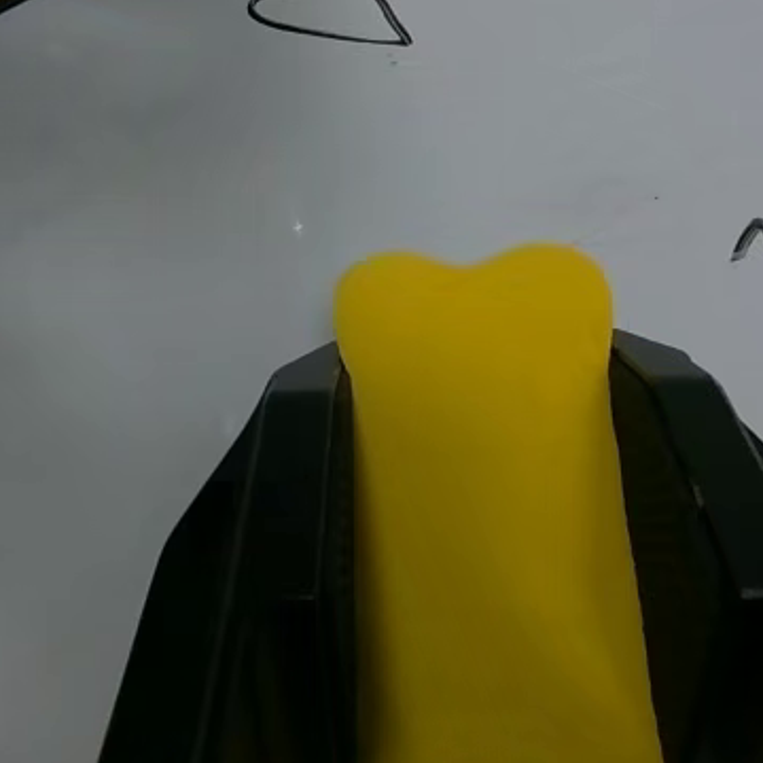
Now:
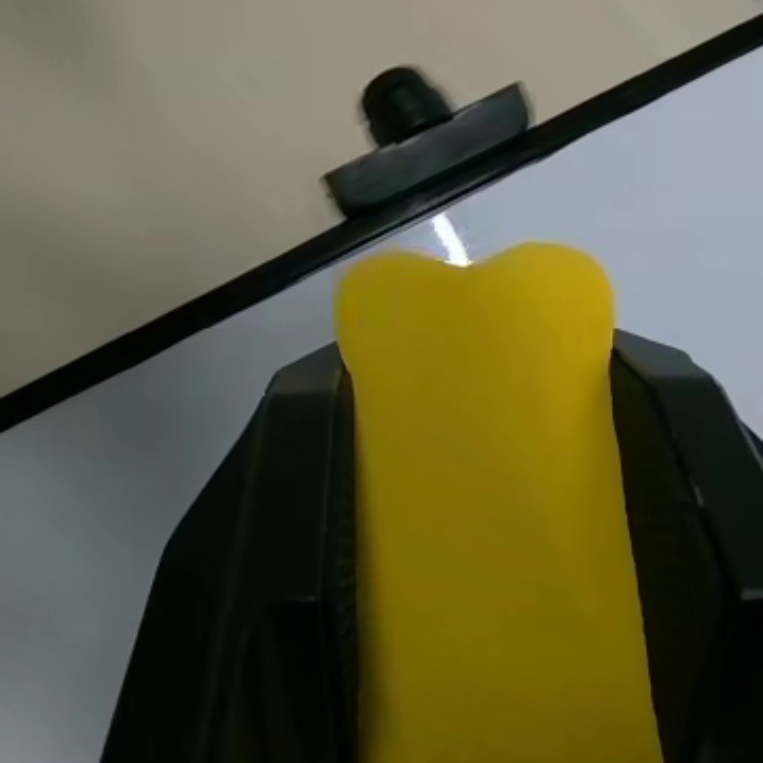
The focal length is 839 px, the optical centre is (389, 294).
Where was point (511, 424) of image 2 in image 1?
moved
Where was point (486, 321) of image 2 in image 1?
moved
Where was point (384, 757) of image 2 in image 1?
moved
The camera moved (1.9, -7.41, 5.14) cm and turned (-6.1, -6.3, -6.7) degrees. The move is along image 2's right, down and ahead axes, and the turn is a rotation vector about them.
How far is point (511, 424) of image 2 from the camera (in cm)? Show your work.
Same point in image 1: it moved, so can't triangulate
Depth by eye ≈ 8.9 cm
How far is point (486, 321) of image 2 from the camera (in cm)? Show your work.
Same point in image 1: it moved, so can't triangulate
Depth by eye ≈ 9.4 cm
